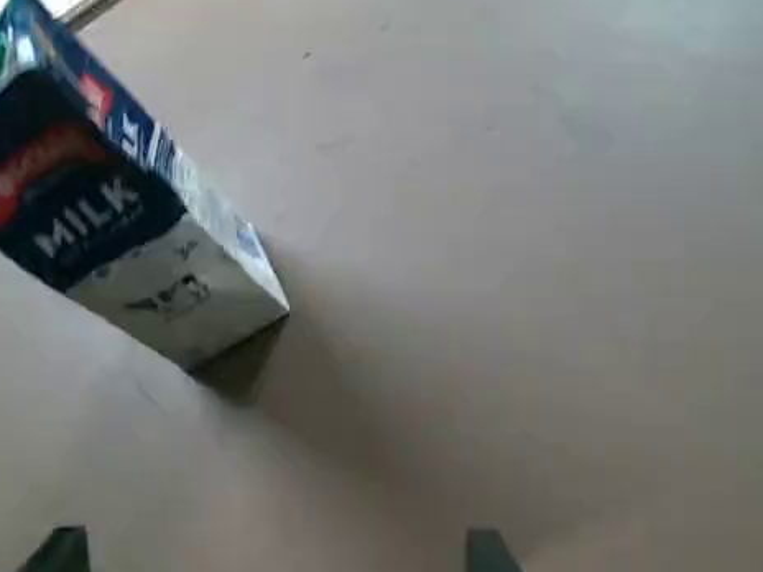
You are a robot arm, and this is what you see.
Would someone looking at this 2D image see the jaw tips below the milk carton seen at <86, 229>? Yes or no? Yes.
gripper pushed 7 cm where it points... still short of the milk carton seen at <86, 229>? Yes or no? yes
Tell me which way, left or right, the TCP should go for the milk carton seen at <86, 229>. Hmm, left.
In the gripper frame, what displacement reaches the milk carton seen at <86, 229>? Move 8.5 cm to the left, 7.6 cm up and 11.0 cm forward.
